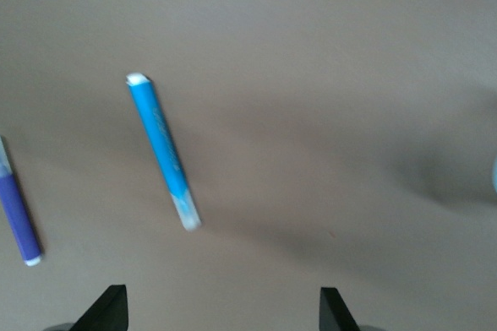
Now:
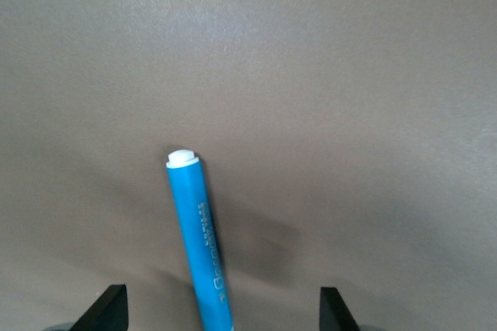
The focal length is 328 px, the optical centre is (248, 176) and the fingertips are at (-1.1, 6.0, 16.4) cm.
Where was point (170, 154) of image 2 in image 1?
[127, 75]
